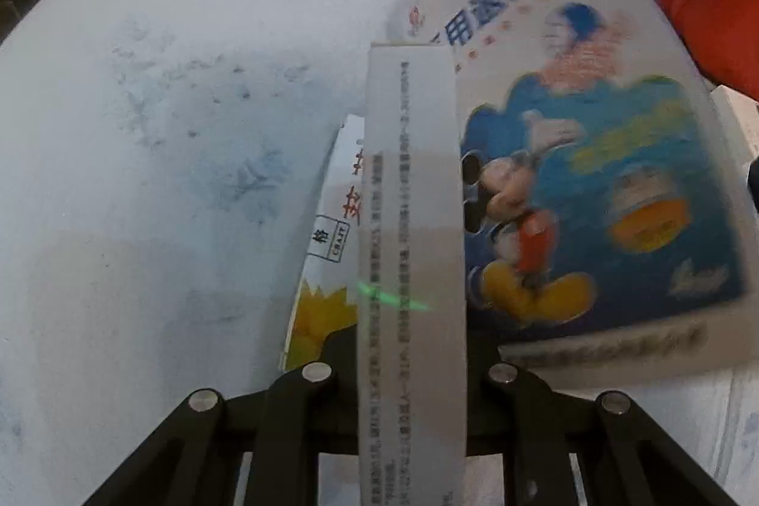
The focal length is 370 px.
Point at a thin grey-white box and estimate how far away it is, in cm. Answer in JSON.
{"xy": [410, 252], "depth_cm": 6.6}
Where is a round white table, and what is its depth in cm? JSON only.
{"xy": [138, 161], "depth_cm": 12.7}
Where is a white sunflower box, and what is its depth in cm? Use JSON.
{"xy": [325, 258], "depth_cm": 13.4}
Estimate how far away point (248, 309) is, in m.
0.120
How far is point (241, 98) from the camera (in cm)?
14.8
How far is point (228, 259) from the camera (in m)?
0.125
